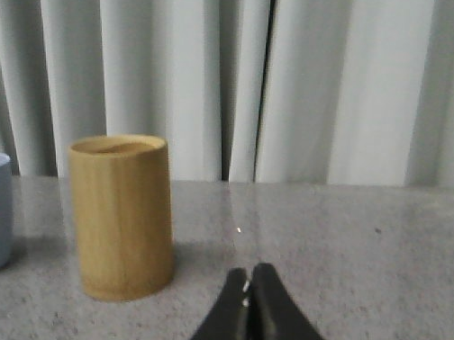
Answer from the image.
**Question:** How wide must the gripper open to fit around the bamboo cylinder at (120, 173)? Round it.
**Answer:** ~7 centimeters

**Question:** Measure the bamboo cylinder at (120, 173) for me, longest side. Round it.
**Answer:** ~14 centimeters

